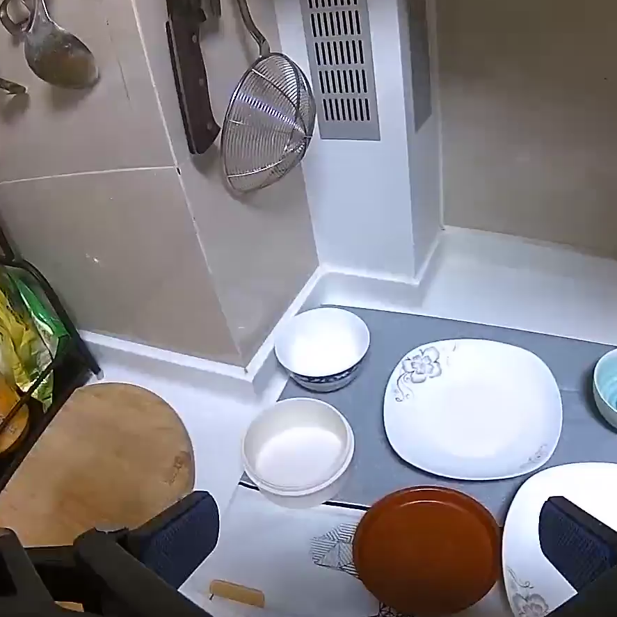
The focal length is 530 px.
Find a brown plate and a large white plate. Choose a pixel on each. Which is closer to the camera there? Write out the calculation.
Brown plate: pixel (425, 547), depth ≈ 50.8 cm
Large white plate: pixel (471, 408), depth ≈ 63.1 cm
Compare the depths: 50.8 < 63.1
Closer: brown plate
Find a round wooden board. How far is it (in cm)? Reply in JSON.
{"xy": [112, 462], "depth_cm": 61.0}
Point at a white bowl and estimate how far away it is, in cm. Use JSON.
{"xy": [321, 348], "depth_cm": 65.1}
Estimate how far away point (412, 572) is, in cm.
48.9
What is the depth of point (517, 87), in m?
0.617
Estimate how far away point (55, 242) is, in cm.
58.6
